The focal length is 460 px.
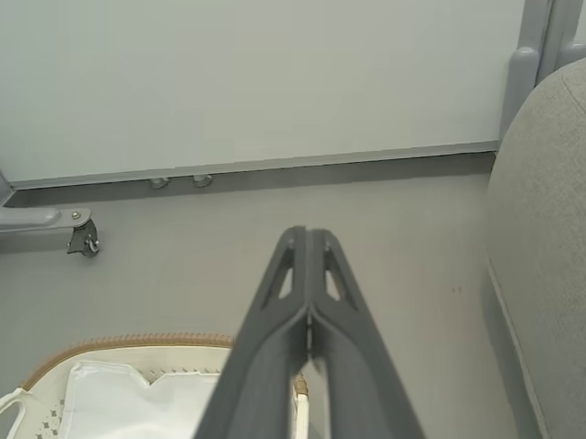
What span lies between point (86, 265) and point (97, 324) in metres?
0.161

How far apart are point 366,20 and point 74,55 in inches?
19.16

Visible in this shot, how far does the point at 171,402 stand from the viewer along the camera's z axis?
517 mm

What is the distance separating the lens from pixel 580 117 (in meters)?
0.366

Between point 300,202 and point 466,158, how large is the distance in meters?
0.338

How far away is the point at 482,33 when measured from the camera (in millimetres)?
680

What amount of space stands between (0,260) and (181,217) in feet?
1.252

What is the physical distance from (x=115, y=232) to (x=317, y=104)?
47.7cm

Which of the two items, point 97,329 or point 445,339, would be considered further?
point 97,329

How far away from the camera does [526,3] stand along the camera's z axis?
0.647m

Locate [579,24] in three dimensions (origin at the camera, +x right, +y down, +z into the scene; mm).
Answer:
(420, -286, 661)

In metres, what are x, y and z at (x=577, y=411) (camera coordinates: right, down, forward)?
(0.202, 0.136, 0.308)

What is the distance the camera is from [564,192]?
1.147 feet

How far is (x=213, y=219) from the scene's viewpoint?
2.926 ft

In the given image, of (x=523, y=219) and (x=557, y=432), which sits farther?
(x=523, y=219)

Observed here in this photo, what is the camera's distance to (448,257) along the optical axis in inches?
28.11

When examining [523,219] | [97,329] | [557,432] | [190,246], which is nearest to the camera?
[557,432]

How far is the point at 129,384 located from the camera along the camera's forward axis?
51.0cm

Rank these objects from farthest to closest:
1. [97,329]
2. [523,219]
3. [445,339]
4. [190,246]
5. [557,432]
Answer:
1. [190,246]
2. [97,329]
3. [445,339]
4. [523,219]
5. [557,432]

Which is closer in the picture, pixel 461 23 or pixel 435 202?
pixel 461 23

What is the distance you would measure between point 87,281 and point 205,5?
1.687ft

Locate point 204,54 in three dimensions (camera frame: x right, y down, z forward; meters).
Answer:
(-0.143, -0.268, 0.747)

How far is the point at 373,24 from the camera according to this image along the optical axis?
2.258 feet
